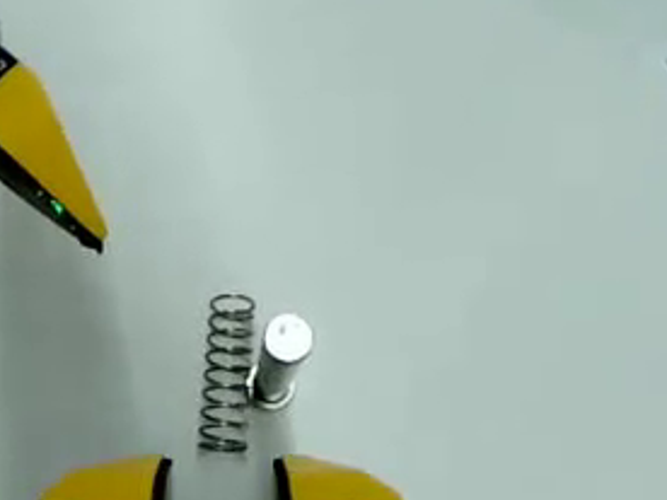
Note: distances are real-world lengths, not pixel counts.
spatial distance pixel (47, 431) to pixel (71, 252) ... 0.07 m
camera-to-pixel (47, 431) distance ... 0.14 m
depth reading for pixel (71, 252) ... 0.17 m
viewer distance to pixel (54, 329) ... 0.16 m
greater camera distance (pixel (361, 121), pixel (18, 341)) ... pixel (361, 121)
depth of pixel (298, 414) ... 0.16 m
pixel (520, 443) distance from viewpoint ... 0.17 m
line length pixel (520, 443) to pixel (361, 121) ... 0.15 m
